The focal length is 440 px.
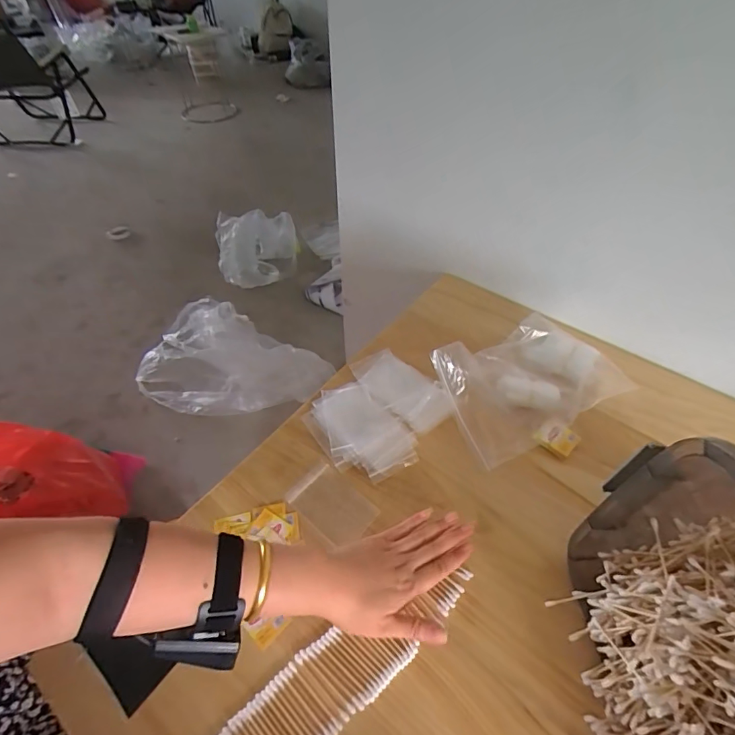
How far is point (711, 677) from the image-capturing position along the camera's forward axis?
35.8cm

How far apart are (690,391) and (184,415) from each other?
3.688 feet

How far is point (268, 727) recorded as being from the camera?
0.398m

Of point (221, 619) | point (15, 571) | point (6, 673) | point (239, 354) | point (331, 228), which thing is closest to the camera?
point (15, 571)

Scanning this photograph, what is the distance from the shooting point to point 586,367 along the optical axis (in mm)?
626

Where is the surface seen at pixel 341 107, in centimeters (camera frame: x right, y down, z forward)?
(-4.5, -45.0, 76.0)

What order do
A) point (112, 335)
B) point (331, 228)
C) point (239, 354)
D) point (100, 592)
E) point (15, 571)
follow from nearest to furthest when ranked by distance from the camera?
point (15, 571) → point (100, 592) → point (239, 354) → point (112, 335) → point (331, 228)

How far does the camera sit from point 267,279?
1522 mm

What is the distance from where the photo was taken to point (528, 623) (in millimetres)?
450

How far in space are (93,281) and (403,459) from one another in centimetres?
152.3

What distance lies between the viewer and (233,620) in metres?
0.354

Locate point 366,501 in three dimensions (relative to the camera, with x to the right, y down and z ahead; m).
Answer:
(-0.001, 0.161, 0.533)

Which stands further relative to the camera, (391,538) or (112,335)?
(112,335)

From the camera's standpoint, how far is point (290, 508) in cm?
53.1

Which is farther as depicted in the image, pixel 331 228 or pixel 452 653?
pixel 331 228

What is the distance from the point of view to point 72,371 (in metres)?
1.356

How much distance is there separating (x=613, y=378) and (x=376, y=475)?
36.7 centimetres

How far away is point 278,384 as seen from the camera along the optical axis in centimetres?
119.2

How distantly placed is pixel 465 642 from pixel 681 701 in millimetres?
176

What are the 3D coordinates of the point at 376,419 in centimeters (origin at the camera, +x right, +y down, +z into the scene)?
(1.2, 7.0, 59.6)

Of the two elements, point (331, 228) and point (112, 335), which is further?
point (331, 228)

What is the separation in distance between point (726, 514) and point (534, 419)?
211 mm

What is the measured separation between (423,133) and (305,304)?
2.530ft
